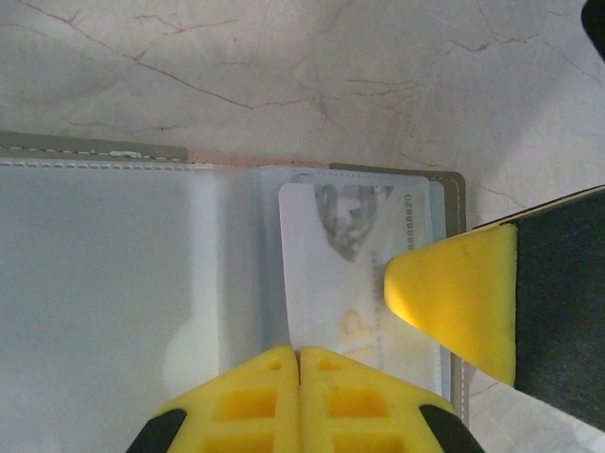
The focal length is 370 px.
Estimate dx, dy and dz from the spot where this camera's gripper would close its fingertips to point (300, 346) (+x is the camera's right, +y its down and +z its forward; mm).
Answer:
(0, -4, 3)

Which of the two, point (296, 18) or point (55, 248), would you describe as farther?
point (296, 18)

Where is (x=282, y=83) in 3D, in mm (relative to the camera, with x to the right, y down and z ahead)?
(-4, -42, 107)

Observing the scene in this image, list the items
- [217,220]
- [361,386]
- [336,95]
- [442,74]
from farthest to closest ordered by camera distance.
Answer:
1. [442,74]
2. [336,95]
3. [217,220]
4. [361,386]

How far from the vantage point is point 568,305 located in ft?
0.238

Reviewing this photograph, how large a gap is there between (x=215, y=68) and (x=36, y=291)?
0.220 ft

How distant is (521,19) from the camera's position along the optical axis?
0.168 m

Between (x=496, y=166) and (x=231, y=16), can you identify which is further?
(x=496, y=166)

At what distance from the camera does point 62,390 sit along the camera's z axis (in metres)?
0.076

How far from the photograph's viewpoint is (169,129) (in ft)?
0.300

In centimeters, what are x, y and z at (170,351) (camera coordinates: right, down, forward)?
(-3.0, 3.0, 8.9)

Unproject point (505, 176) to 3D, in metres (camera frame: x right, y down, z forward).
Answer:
(0.091, -0.023, 0.161)

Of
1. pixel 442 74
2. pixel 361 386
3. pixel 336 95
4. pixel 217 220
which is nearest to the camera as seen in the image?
pixel 361 386

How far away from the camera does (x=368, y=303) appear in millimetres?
108

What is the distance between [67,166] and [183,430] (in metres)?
0.060

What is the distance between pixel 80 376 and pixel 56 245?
2.8cm

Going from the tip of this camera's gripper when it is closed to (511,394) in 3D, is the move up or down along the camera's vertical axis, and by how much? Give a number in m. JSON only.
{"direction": "down", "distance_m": 0.040}

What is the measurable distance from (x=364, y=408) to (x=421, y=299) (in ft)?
0.121

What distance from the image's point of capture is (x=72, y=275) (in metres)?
0.078

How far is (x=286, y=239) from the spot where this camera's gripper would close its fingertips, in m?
0.033

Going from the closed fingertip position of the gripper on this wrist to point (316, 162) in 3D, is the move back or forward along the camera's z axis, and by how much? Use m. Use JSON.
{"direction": "forward", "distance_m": 0.020}

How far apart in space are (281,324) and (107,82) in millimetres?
74

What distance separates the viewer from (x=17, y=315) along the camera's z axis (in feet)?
0.239

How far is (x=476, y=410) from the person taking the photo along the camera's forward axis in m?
0.152

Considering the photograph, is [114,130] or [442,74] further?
[442,74]

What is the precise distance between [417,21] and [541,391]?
12.4 centimetres

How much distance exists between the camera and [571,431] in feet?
0.625
